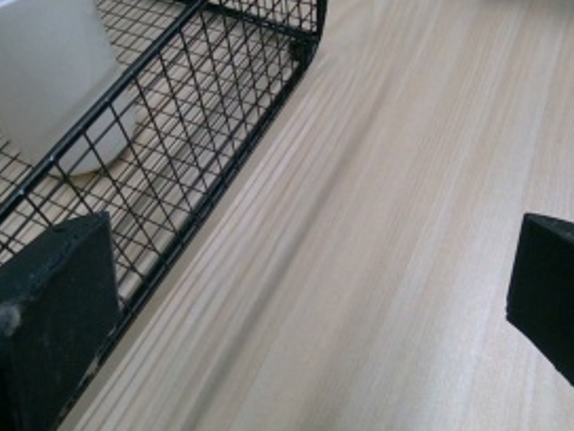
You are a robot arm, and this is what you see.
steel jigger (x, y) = Not in frame
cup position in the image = (x=15, y=49)
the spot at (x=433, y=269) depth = 22 cm
